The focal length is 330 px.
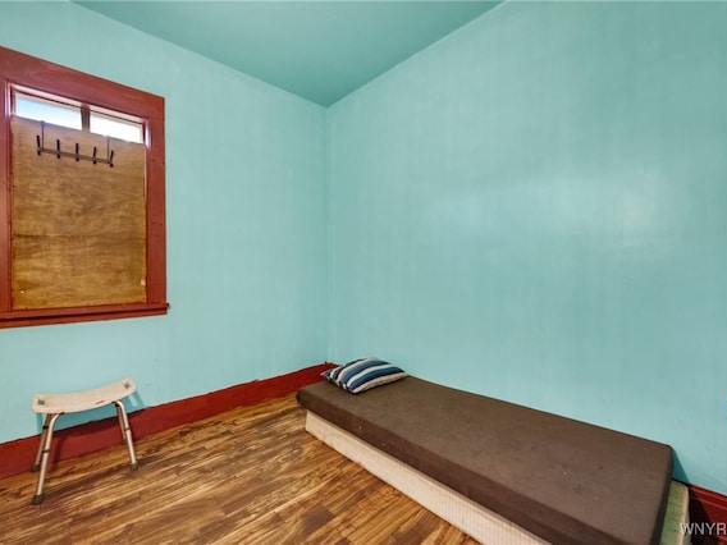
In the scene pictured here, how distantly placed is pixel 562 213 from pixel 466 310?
86 centimetres

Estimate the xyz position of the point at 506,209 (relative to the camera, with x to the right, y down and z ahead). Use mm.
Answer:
(936, -419, 2233)

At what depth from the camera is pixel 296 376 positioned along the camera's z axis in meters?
3.20

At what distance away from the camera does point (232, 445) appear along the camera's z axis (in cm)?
219

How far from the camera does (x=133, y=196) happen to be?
2282 mm

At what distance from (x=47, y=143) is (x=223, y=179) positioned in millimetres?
1095

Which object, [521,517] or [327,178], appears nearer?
[521,517]

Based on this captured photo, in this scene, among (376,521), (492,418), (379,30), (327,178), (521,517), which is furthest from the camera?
(327,178)

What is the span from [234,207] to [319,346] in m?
1.61

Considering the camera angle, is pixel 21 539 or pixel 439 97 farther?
pixel 439 97

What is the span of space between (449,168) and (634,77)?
1.07 metres

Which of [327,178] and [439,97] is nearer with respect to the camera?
[439,97]

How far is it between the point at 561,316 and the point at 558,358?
251mm

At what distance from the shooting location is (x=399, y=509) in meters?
1.67

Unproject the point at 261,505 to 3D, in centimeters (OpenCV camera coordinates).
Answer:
(-52, 119, 165)

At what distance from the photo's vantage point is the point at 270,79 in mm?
2955

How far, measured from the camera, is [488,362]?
2.30m

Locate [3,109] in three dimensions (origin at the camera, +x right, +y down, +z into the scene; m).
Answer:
(-2.08, -0.94, 1.79)

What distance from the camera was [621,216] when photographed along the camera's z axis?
1.83 metres

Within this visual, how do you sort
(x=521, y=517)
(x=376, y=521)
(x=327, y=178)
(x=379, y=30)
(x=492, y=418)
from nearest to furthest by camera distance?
1. (x=521, y=517)
2. (x=376, y=521)
3. (x=492, y=418)
4. (x=379, y=30)
5. (x=327, y=178)

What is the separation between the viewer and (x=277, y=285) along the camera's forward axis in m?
3.10

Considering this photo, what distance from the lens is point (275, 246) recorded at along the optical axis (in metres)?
3.09

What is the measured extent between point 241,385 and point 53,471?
48.9 inches
